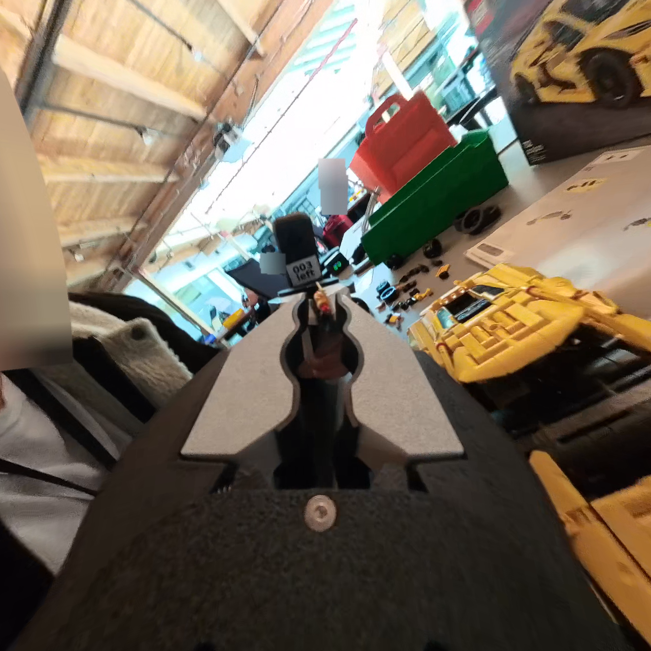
[request] Depth of the spot at (453, 306) from the viewer?
[reply] 0.25 m
[request] What's the camera depth reading for the spot at (85, 277)?
[reply] 4.82 m
[request] I want to know how far the spot at (103, 180) is from the spot at (395, 80).
[reply] 5.03 m
[request] distance from camera to the spot at (551, 429)?
[reply] 0.13 m
[request] depth of the spot at (103, 180)
[reply] 3.60 m
[request] Check which of the spot at (439, 122) and the spot at (395, 80) is farther from the camera.
[reply] the spot at (395, 80)
